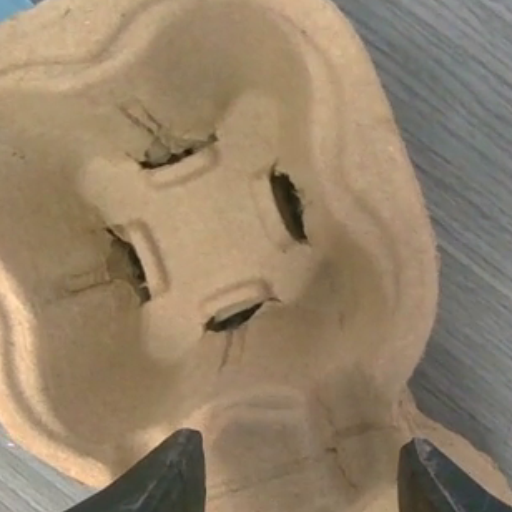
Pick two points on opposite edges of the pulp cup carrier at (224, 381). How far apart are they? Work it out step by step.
Actual size ≈ 9.6 cm
Opposite edges: (42, 459), (437, 292)
Size in pixels = √((437 − 42)² + (459 − 292)²) = 429 px
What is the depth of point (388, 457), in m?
0.15
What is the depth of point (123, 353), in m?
0.18
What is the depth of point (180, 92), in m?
0.16
